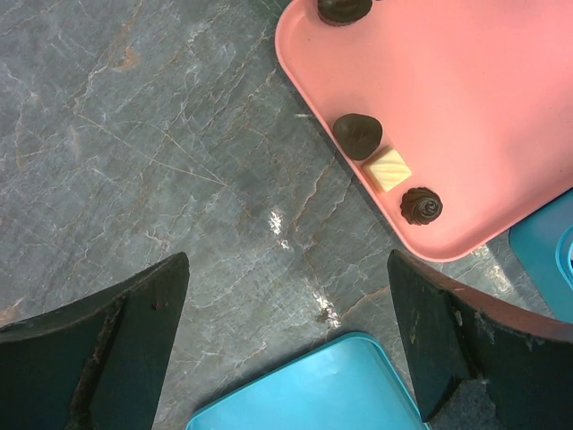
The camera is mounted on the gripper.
<question>Using a camera-centered coordinate system with x right, y down, z forward, where is the blue lid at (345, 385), in centimetres?</question>
<answer>(4.4, 14.0, 29.0)</answer>
<question>How is the dark swirl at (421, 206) positioned relative to the gripper's fingertips? Answer with x, y, z in centimetres, where the camera axes are x right, y down, z forward.</question>
<answer>(9.4, -2.6, 10.1)</answer>
